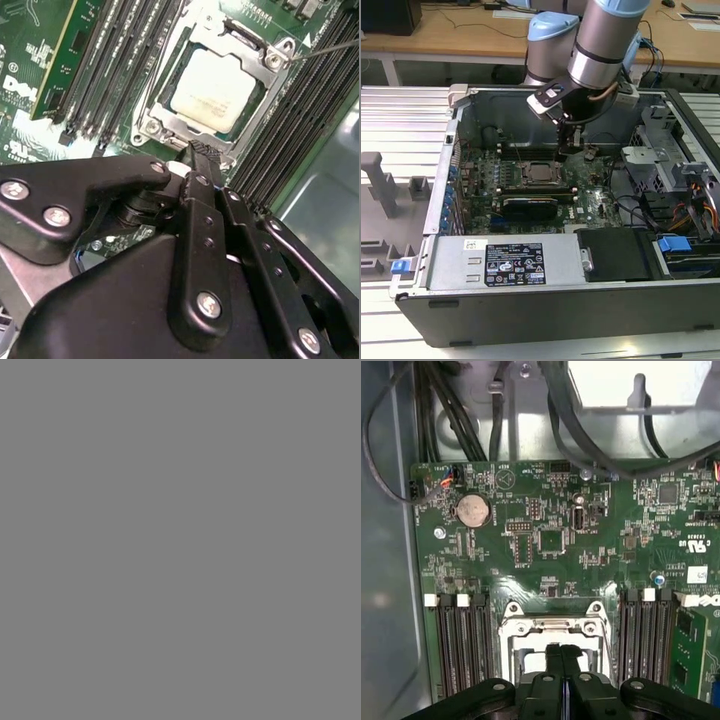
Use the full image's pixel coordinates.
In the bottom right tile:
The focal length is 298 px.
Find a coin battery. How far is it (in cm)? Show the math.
Pixel: (472, 510)
Endpoints: (460, 498), (484, 522)
Size in pixels = sqrt((484 - 460)^2 + (522 - 498)^2) = 34 px
Physical size: about 2.0 cm
Distance = focal length * physical size / size in pixels = 298 * 2.0 / 34 = 17.5 cm
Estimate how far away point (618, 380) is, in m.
0.099
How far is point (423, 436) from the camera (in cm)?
19.6
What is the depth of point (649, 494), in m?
0.186
